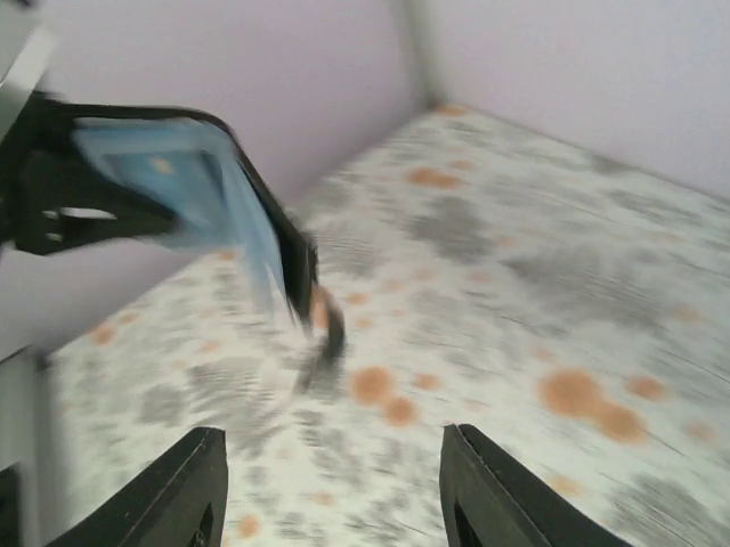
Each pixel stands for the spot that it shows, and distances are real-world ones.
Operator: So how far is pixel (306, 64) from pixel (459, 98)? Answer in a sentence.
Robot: I get 24.8 cm.
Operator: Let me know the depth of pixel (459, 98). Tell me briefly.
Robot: Roughly 77.8 cm from the viewpoint.
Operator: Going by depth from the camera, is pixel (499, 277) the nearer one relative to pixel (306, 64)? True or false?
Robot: true
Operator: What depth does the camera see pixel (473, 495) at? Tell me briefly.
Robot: Approximately 7.9 cm.
